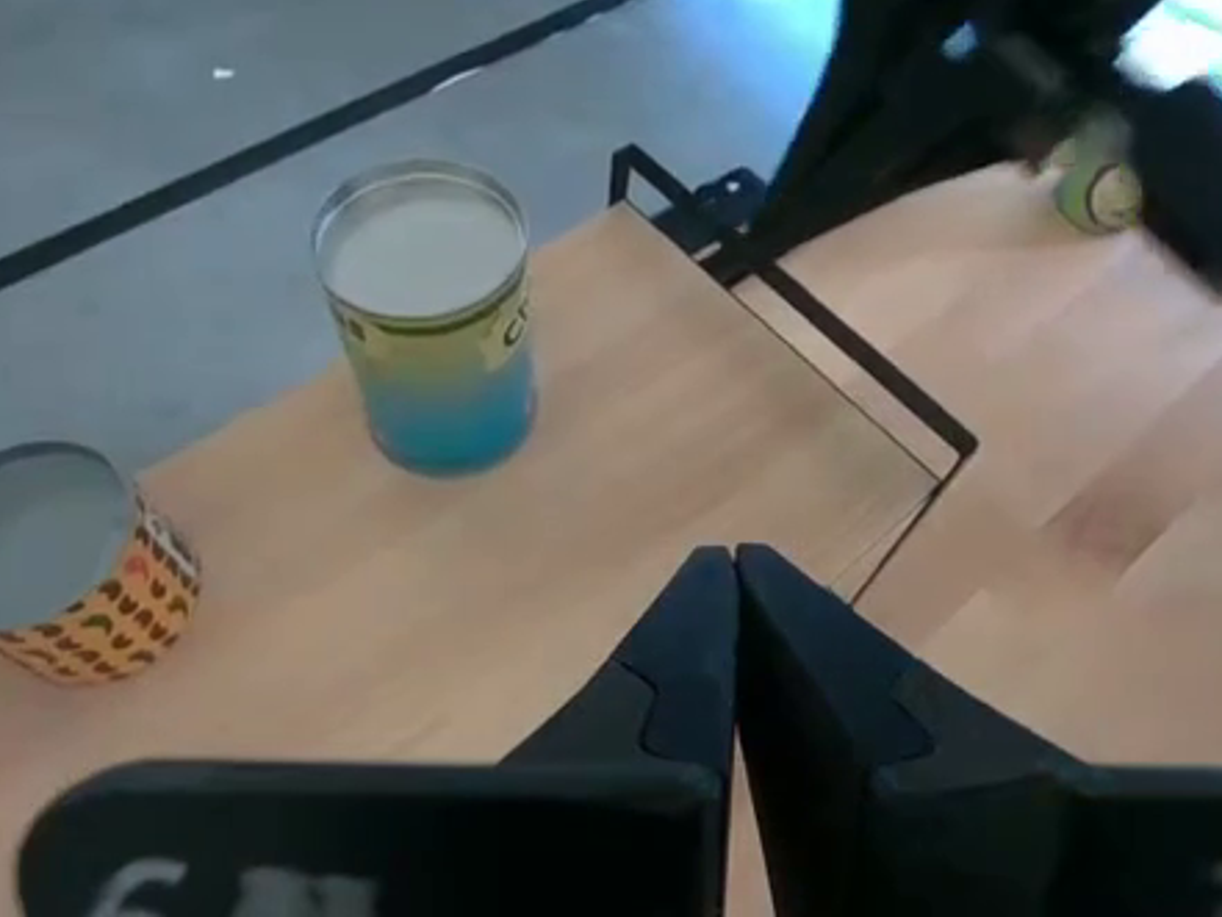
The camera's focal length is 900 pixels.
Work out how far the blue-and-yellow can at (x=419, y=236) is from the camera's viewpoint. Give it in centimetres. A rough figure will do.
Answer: ~29 centimetres
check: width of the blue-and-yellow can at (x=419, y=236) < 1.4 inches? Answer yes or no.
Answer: no
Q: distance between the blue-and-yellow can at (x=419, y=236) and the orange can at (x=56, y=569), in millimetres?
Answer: ~145 millimetres
